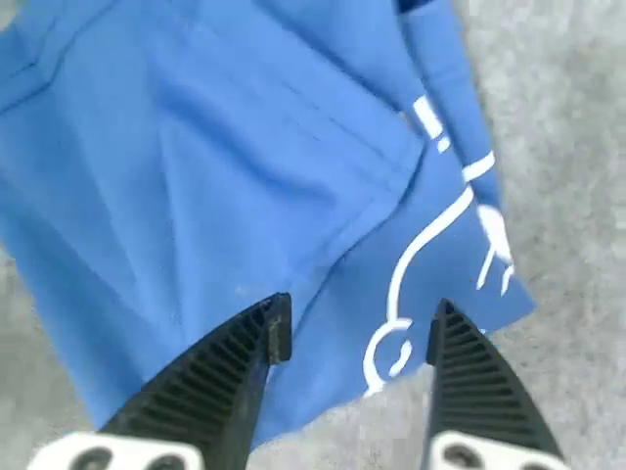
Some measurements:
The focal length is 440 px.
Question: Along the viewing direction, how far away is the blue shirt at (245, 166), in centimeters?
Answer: Looks like 15.9 centimeters.

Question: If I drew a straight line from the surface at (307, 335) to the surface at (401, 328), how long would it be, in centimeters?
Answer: Around 3.9 centimeters, point to point.

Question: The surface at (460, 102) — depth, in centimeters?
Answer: Close to 15.3 centimeters.

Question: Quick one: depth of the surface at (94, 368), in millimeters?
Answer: That's 186 millimeters.

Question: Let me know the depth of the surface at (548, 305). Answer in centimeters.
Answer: 18.2 centimeters or so.

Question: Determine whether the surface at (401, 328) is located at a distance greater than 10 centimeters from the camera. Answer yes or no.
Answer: Yes

